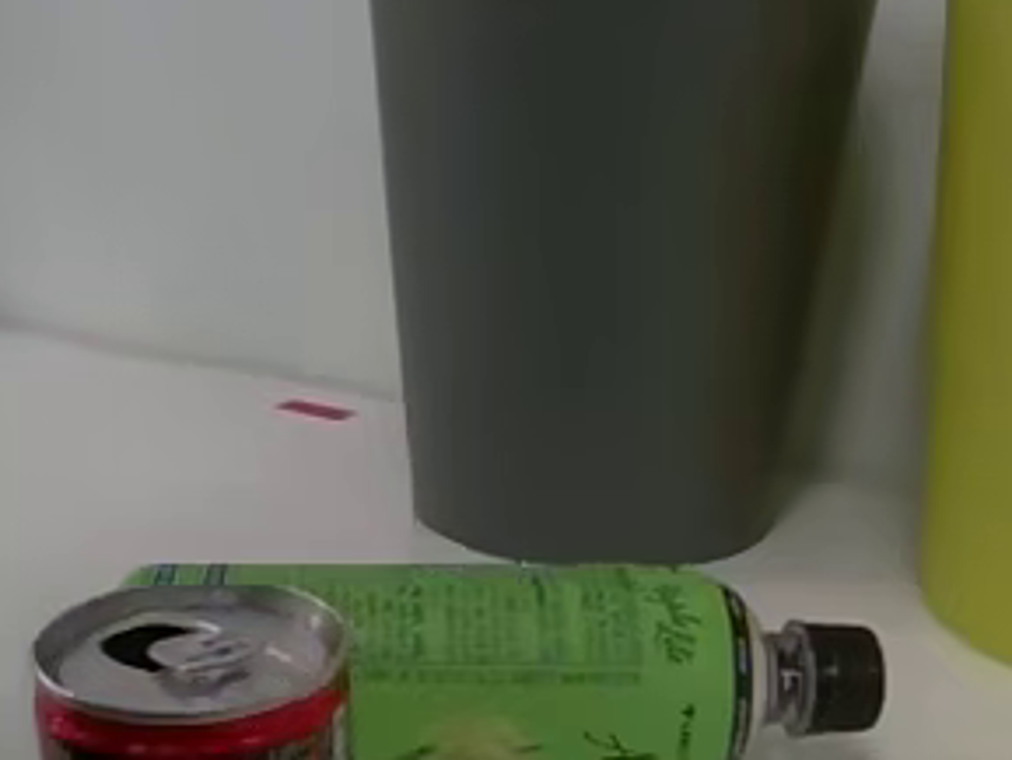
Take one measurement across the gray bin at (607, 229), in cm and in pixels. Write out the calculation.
Physical size ≈ 16.4 cm
Edges: (393, 250), (821, 250)
Size in pixels = 821 - 393 = 428 px
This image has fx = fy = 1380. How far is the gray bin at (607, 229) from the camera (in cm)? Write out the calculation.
Depth = focal length × physical size / size in pixels = 1380 × 16.4 / 428 = 52.9 cm
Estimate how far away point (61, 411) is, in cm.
74.3
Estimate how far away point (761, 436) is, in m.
0.551
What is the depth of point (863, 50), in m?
0.500
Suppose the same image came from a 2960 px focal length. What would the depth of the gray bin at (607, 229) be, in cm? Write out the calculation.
Depth = focal length × physical size / size in pixels = 2960 × 16.4 / 428 = 113.4 cm
